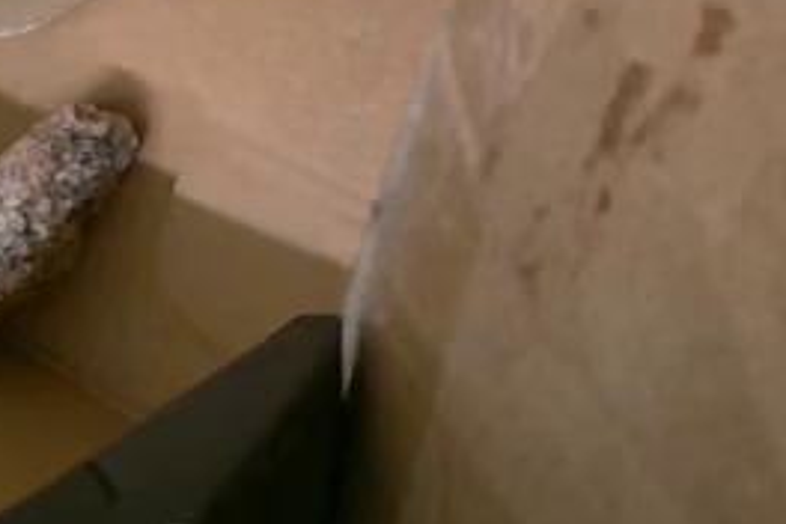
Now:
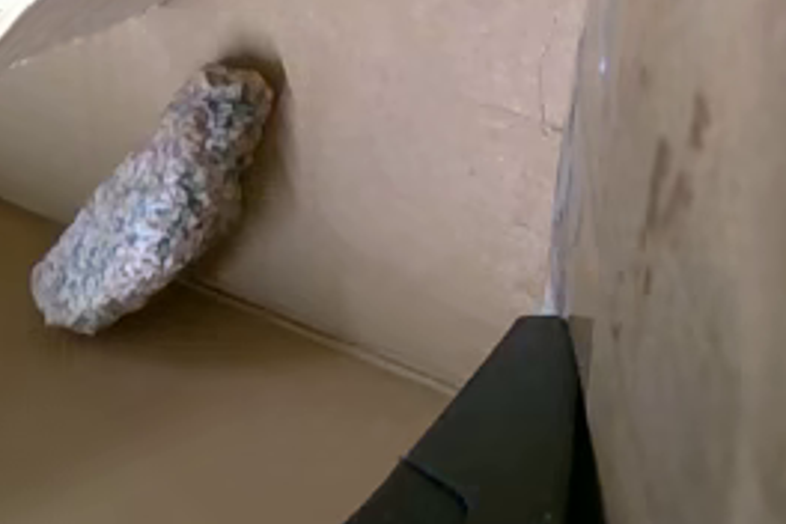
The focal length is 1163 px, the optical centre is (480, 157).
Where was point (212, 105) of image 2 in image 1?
[73, 139]
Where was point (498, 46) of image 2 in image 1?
[376, 130]
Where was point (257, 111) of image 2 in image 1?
[117, 156]
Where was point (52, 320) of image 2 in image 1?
out of view
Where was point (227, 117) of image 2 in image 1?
[86, 153]
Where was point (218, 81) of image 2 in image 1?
[85, 117]
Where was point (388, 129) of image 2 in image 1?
[248, 199]
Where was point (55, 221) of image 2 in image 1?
out of view
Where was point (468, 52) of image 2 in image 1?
[345, 132]
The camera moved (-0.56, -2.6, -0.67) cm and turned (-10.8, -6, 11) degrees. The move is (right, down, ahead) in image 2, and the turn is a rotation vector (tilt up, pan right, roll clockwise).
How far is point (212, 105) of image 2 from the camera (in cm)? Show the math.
In image 1: (73, 139)
Lens distortion: small
Without the rotation = (73, 139) rotated by (10.8, 6, -11) degrees = (183, -12)
Shift in y = -12 - 105 = -117 px
Pixels from centre = -12 - 157 = -169 px
Depth = (focal length · move down - pixels from centre · move ahead) / shift = (1163 · (-2.6) - (-169) · (-0.67)) / (-117) = (-3023.8 - 113.23) / (-117) = -3137.03 / (-117) = 26.8 cm
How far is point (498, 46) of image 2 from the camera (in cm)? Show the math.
In image 1: (376, 130)
Lens distortion: small
Without the rotation = (376, 130) rotated by (10.8, 6, -11) degrees = (472, -82)
Shift in y = -82 - 46 = -128 px
Pixels from centre = -82 - 157 = -239 px
Depth = (focal length · move down - pixels from centre · move ahead) / shift = (1163 · (-2.6) - (-239) · (-0.67)) / (-128) = (-3023.8 - 160.13) / (-128) = -3183.93 / (-128) = 24.9 cm
